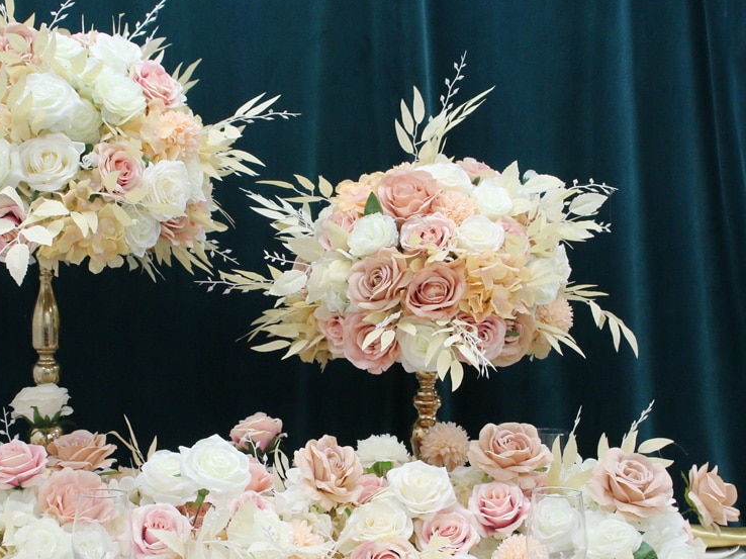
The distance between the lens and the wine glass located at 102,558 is 1.62 m.
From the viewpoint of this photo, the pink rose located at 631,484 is 1.78 m away.
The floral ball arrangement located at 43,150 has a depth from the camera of 1.87 m.
